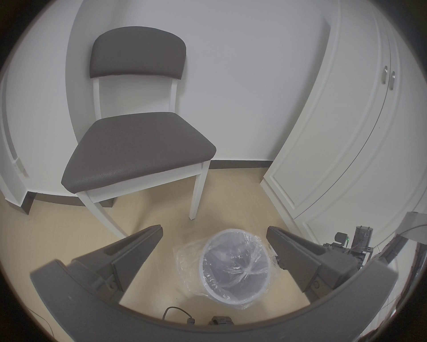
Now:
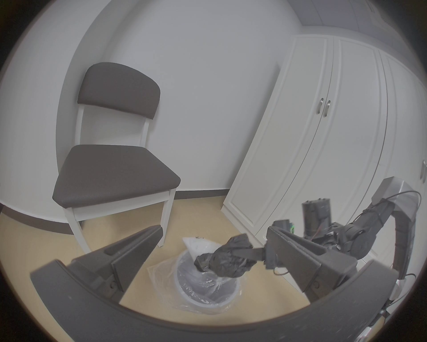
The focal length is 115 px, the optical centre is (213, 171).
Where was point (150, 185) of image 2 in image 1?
[176, 157]
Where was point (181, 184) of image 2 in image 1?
[217, 154]
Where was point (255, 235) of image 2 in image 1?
[294, 219]
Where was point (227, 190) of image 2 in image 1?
[269, 162]
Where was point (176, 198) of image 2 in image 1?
[211, 168]
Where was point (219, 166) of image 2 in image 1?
[262, 133]
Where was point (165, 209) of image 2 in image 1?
[197, 183]
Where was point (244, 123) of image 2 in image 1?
[293, 83]
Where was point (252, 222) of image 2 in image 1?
[295, 203]
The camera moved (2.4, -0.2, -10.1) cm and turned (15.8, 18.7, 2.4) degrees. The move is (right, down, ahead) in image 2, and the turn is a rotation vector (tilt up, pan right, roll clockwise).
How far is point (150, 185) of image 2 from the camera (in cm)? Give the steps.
Same point in image 1: (176, 157)
Lens distortion: too large to triangulate
Depth by eye ≈ 30.9 cm
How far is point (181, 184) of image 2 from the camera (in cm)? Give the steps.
Same point in image 1: (217, 154)
Lens distortion: small
With the camera's turn undone = (217, 154) rotated by (-15.8, -18.7, -2.4) degrees = (178, 187)
Parallax in x = 178 - 181 = -3 px, too small to triangulate
Depth by eye ≈ 93.4 cm
